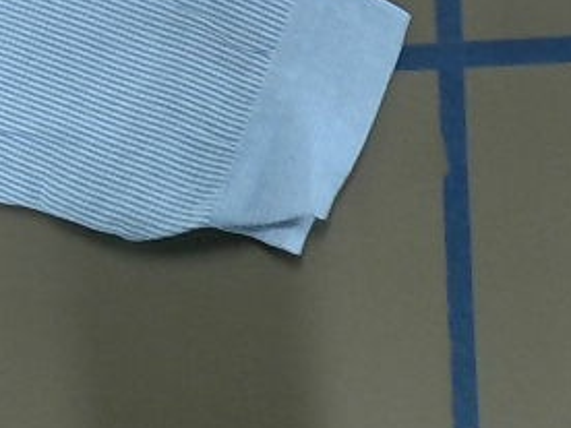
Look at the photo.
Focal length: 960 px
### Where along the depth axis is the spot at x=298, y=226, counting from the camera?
That's 363 millimetres.

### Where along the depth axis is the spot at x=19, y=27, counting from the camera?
That's 380 millimetres.

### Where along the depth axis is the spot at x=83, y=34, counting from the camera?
That's 376 millimetres.

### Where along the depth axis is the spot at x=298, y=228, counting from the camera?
That's 363 millimetres.

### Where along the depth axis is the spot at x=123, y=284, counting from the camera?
That's 375 millimetres.

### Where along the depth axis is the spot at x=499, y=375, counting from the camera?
That's 358 millimetres.

